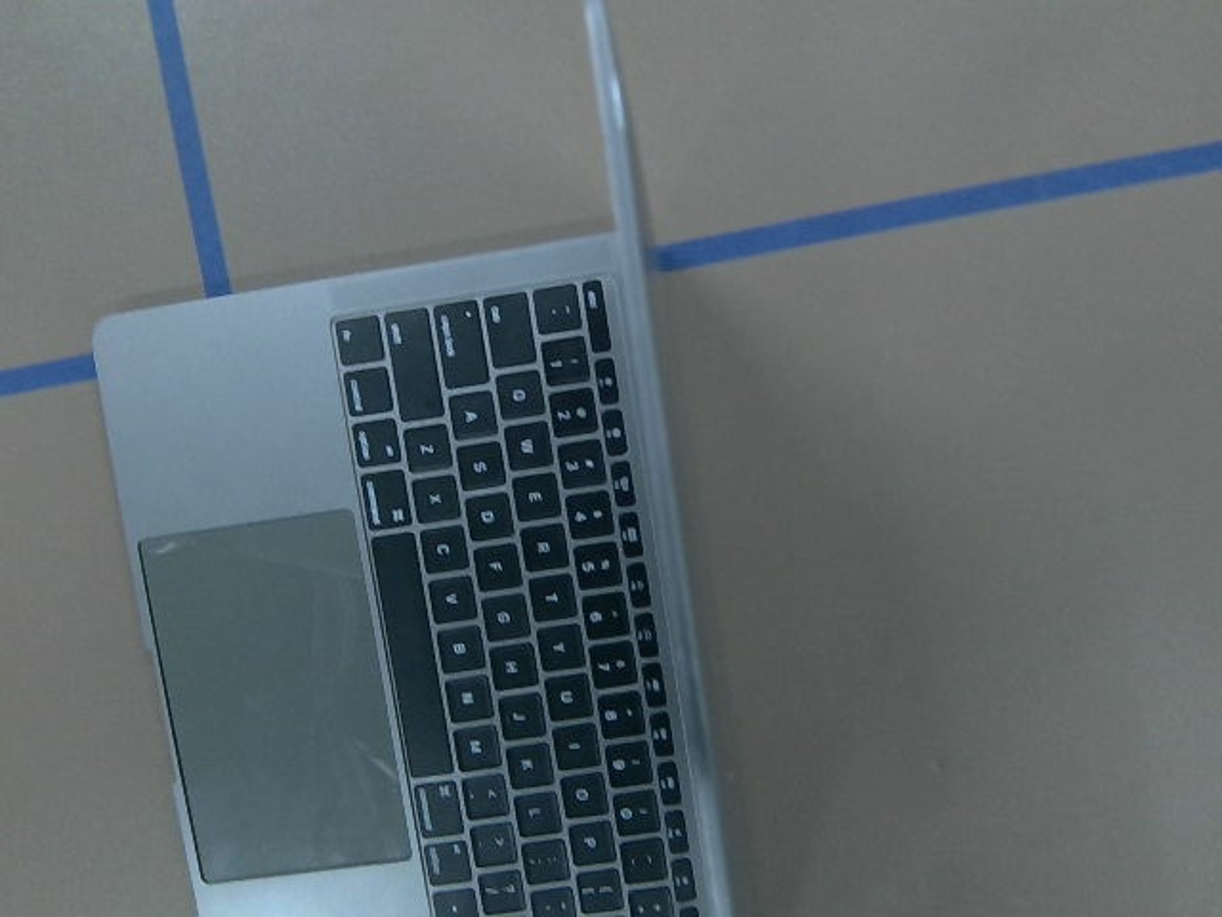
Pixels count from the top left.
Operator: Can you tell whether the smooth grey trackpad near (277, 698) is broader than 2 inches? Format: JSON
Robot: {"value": true}
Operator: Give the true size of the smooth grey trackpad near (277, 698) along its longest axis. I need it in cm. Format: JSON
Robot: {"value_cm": 13.8}
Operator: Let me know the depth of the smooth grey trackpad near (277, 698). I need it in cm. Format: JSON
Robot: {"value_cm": 34.5}
